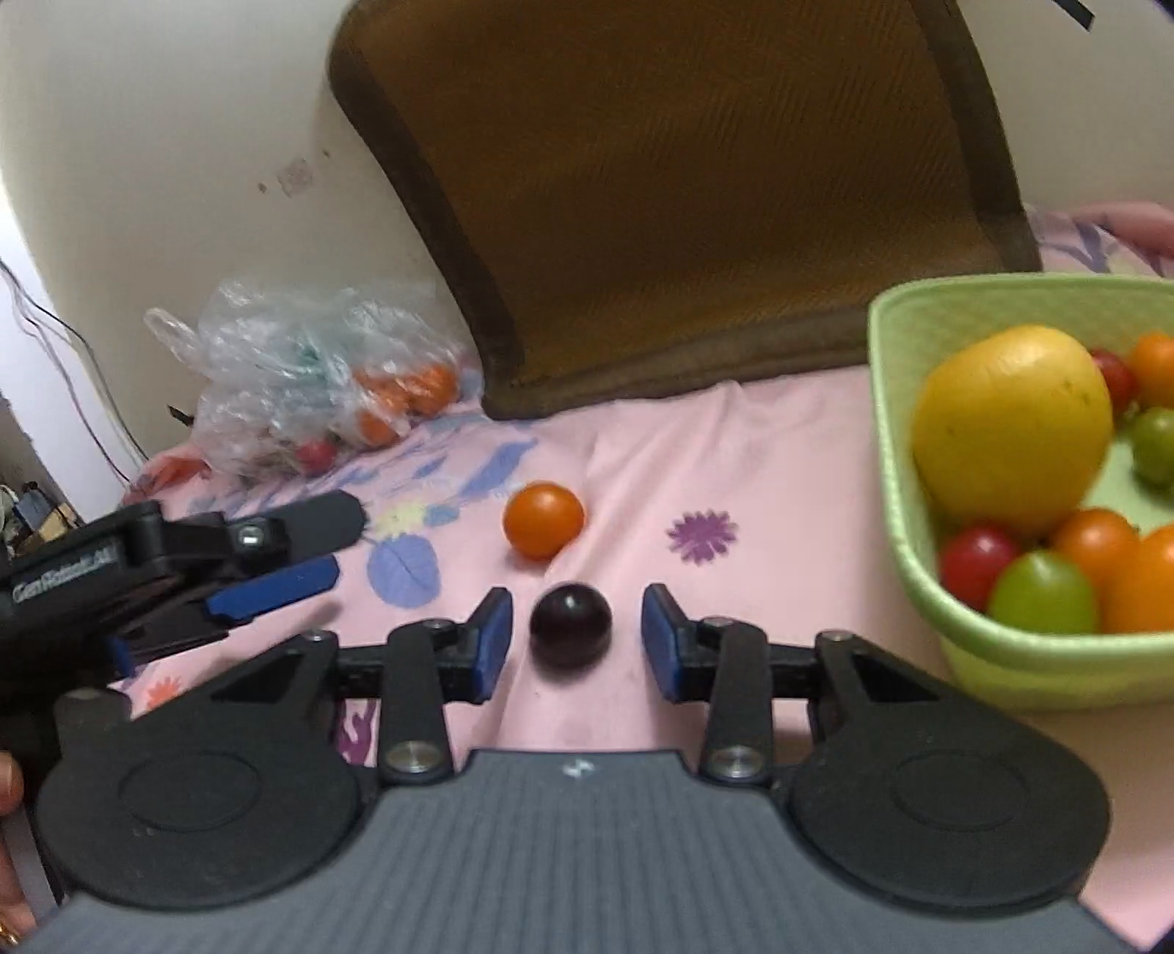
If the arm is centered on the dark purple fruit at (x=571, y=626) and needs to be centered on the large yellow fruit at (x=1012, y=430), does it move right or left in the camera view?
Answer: right
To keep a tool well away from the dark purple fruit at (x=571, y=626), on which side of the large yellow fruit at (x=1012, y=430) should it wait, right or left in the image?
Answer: right
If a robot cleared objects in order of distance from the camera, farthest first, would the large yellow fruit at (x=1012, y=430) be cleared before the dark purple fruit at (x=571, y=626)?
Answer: no
